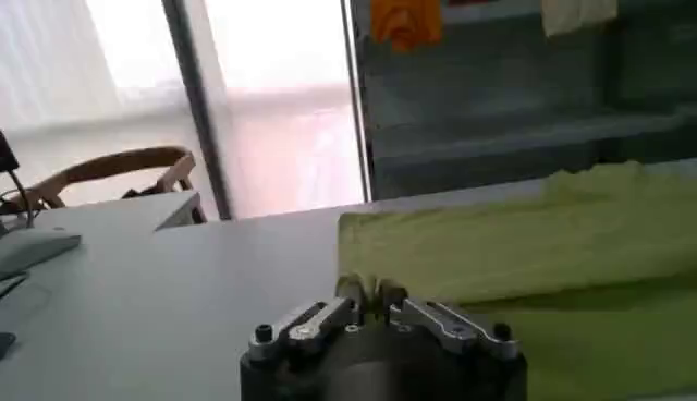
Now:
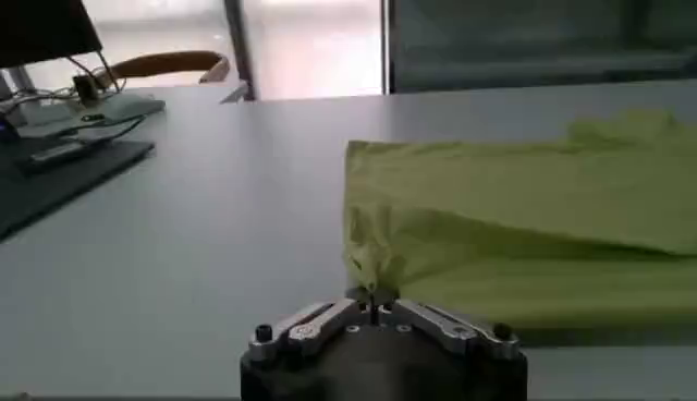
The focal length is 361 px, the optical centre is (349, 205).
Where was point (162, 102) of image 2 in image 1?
[76, 238]
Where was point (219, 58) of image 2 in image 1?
[184, 152]
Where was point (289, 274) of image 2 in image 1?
out of view
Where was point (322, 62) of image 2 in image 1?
[294, 148]
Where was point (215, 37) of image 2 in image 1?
[179, 131]
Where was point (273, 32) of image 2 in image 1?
[241, 122]
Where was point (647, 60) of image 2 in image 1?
[637, 125]
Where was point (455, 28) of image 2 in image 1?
[430, 106]
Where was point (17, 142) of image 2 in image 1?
out of view
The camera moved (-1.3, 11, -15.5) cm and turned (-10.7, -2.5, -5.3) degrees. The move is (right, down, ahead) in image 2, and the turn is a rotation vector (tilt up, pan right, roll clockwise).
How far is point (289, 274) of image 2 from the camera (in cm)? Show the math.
Match in image 1: out of view, so can't triangulate
Depth ≈ 26.4 cm
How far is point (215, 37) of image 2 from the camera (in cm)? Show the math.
Match in image 1: (179, 131)
Lens distortion: small
Corrected for the turn = (179, 131) rotated by (10.7, 2.5, 5.3) degrees = (199, 44)
Parallax in x = 199 - 215 = -16 px
Pixels from centre = 199 - 349 = -150 px
Depth = (focal length * move right - pixels from centre * move ahead) / parallax = (361 * (-1.3) - (-150) * (-15.5)) / (-16) = (-469.3 - 2325) / (-16) = -2794.3 / (-16) = 174.6 cm
